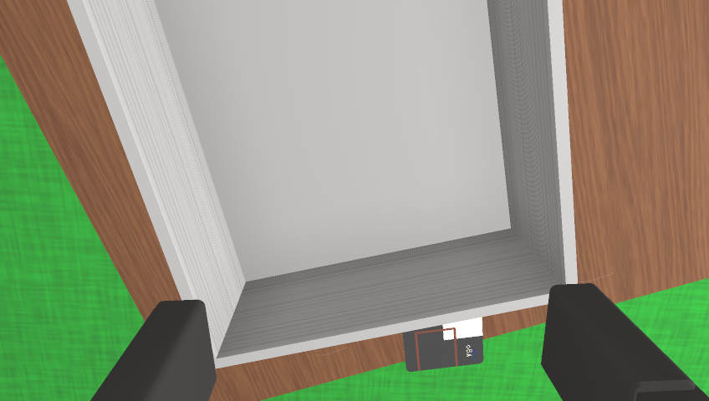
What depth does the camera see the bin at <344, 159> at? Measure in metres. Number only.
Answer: 0.272
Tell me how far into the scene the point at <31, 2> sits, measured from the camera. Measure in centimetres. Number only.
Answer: 24.3
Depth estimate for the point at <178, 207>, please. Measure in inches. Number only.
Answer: 8.6
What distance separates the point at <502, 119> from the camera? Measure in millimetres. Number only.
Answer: 262
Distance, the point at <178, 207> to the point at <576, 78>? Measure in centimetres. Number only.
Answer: 22.4
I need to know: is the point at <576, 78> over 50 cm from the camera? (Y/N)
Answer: N
